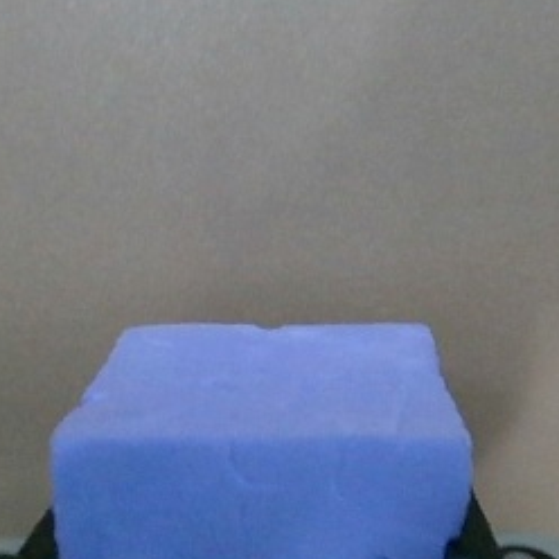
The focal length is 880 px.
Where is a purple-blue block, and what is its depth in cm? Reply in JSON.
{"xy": [262, 485], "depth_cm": 12.0}
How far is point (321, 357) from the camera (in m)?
0.149
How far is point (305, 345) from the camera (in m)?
0.153
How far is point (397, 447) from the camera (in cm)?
12.0
